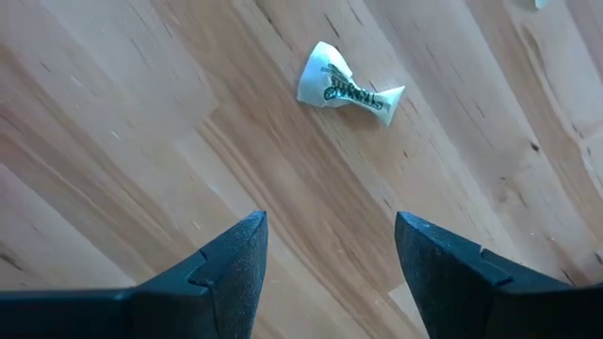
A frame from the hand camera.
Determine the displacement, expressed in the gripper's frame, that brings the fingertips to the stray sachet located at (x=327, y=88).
Right: 0.1 cm; up: 3.9 cm; forward: 7.7 cm
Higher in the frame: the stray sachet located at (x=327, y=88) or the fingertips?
The stray sachet located at (x=327, y=88)
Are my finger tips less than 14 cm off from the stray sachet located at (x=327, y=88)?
Yes
